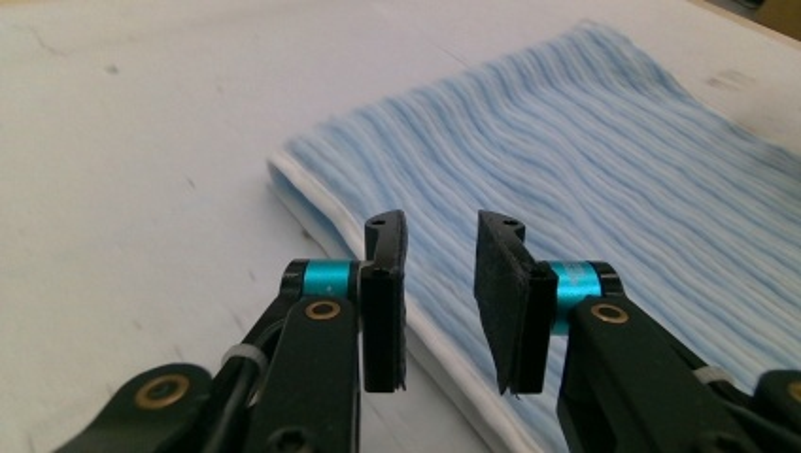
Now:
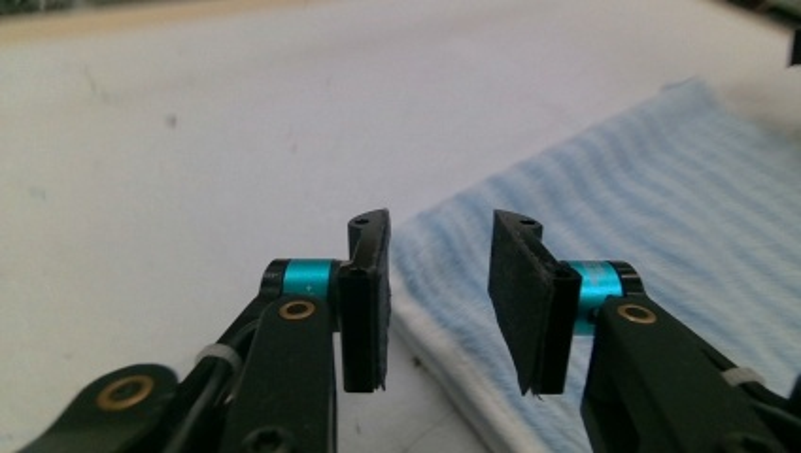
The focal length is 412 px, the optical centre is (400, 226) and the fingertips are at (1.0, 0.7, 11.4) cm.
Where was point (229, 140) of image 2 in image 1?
[163, 84]
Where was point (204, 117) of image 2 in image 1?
[142, 67]
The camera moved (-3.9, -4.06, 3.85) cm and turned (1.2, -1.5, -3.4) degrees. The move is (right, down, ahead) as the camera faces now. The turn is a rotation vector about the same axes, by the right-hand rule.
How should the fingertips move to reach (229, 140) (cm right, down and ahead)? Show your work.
In image 1: (163, 84)
Lens distortion: small
With the camera's turn undone = (163, 84) rotated by (-1.2, 1.5, 3.4) degrees = (187, 82)
Shift in y = 82 - 140 = -58 px
Pixels from centre = 82 - 226 = -144 px
Depth = (focal length * move down - pixels from centre * move ahead) / shift = (412 * (-4.06) - (-144) * 3.85) / (-58) = (-1672.72 - (-554.4)) / (-58) = -1118.32 / (-58) = 19.3 cm
Right of the camera = (x - centre x) * depth / focal length = (229 - 400) * 19.3 / 412 = -8.0 cm
Down from the camera = (y - centre y) * depth / focal length = (140 - 226) * 19.3 / 412 = -4.0 cm
From the fingertips = (right, down, depth) - fingertips = (-8.0, -4.0, 19.3) - (1.0, 0.7, 11.4) = (-9.0, -4.7, 7.9) cm
Between the fingers? no
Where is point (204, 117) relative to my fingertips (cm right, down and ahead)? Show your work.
In image 1: (142, 67)
Lens distortion: small
With the camera's turn undone = (142, 67) rotated by (-1.2, 1.5, 3.4) degrees = (168, 65)
Shift in y = 65 - 117 = -52 px
Pixels from centre = 65 - 226 = -161 px
Depth = (focal length * move down - pixels from centre * move ahead) / shift = (412 * (-4.06) - (-161) * 3.85) / (-52) = (-1672.72 - (-619.85)) / (-52) = -1052.87 / (-52) = 20.2 cm
Right of the camera = (x - centre x) * depth / focal length = (204 - 400) * 20.2 / 412 = -9.6 cm
Down from the camera = (y - centre y) * depth / focal length = (117 - 226) * 20.2 / 412 = -5.3 cm
From the fingertips = (right, down, depth) - fingertips = (-9.6, -5.3, 20.2) - (1.0, 0.7, 11.4) = (-10.6, -6.0, 8.8) cm
Between the fingers? no
